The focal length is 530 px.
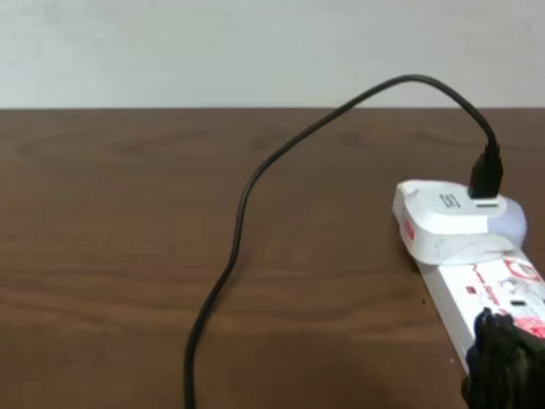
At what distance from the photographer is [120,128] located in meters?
0.563

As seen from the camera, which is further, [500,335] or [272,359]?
[272,359]

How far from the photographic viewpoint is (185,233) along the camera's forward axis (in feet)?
1.334

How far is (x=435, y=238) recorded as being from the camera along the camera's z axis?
13.33 inches

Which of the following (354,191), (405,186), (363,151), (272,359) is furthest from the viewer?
(363,151)

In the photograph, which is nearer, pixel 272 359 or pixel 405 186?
pixel 272 359

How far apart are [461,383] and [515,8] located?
433 millimetres

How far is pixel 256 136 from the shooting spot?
0.554 metres

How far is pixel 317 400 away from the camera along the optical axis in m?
0.289

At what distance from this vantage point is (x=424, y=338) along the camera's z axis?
331 millimetres

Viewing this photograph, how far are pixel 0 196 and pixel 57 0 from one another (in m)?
0.236

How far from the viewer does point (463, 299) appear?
0.324 meters

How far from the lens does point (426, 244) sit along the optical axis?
0.344 meters

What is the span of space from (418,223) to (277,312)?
4.08 inches

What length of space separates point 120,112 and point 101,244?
259 millimetres

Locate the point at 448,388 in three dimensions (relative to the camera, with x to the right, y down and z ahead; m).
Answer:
(0.093, 0.099, 0.301)

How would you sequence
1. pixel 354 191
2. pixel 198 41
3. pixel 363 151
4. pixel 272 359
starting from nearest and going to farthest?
pixel 272 359 < pixel 354 191 < pixel 363 151 < pixel 198 41

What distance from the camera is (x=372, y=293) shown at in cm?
36.1

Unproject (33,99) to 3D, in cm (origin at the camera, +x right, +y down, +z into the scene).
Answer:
(-28.8, -12.7, 59.5)

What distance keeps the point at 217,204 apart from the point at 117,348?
16.8 centimetres

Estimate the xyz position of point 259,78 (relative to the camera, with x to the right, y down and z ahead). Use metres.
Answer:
(-0.016, -0.144, 0.599)

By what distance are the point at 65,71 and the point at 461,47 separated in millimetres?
443

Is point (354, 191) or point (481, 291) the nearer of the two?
point (481, 291)
